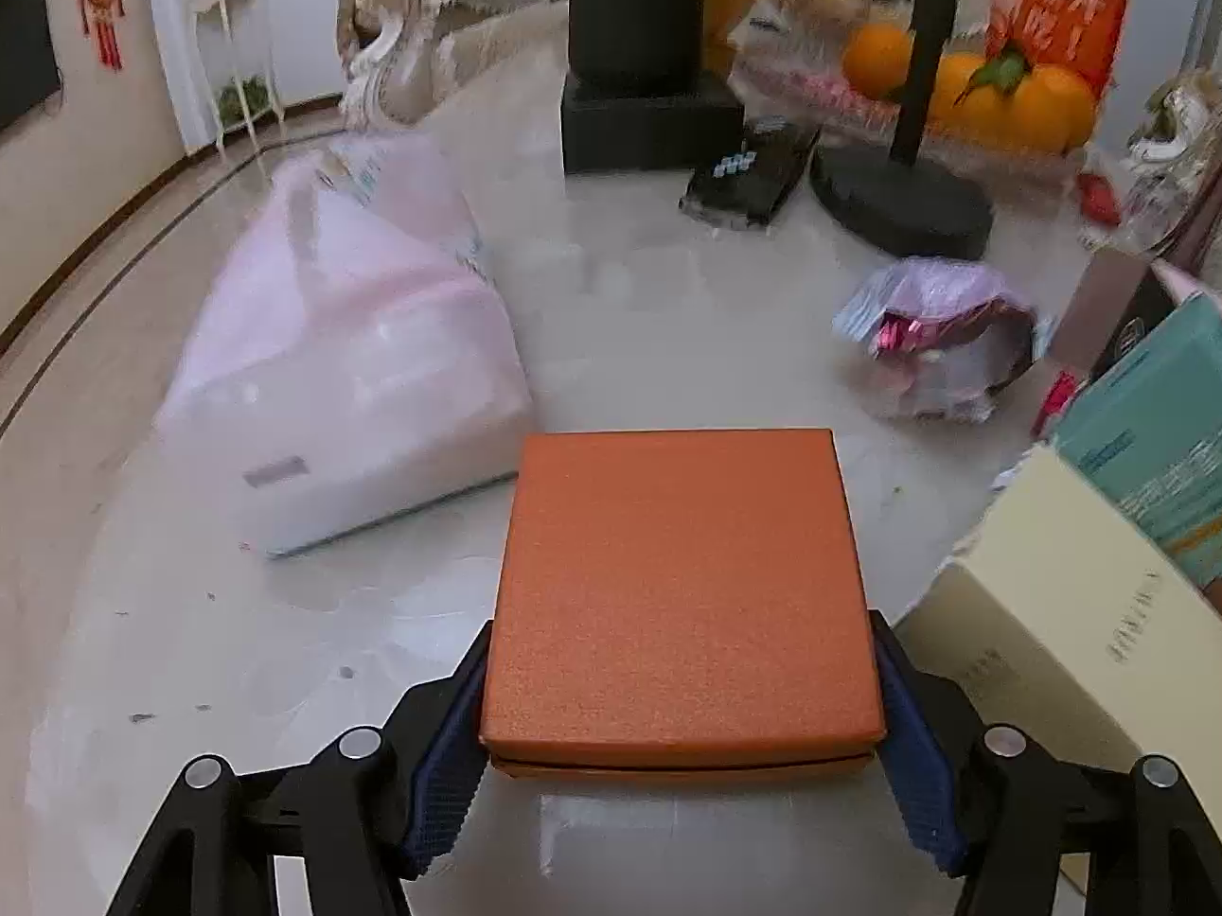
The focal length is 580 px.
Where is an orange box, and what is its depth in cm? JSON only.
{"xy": [679, 622], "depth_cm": 9.2}
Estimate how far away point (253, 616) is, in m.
0.12
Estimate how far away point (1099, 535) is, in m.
0.09
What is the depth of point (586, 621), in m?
0.09
